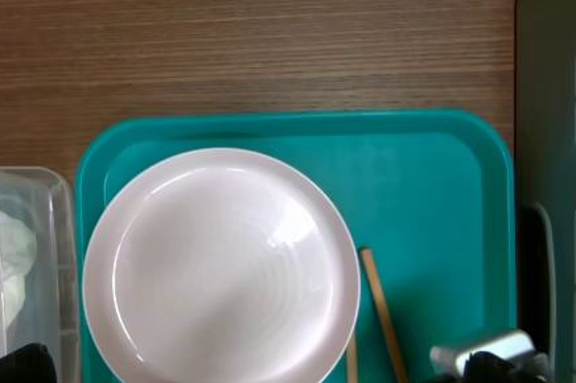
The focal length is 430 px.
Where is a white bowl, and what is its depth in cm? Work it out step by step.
Location: (222, 268)
Edges: (83, 285), (358, 285)
Size in pixels = 358 - 83 = 275 px
Actual size ≈ 18.6 cm
Depth = focal length * actual size / size in pixels = 430 * 18.6 / 275 = 29.1 cm
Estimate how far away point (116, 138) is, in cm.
29.3
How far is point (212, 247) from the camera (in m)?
0.304
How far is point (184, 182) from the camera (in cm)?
30.0
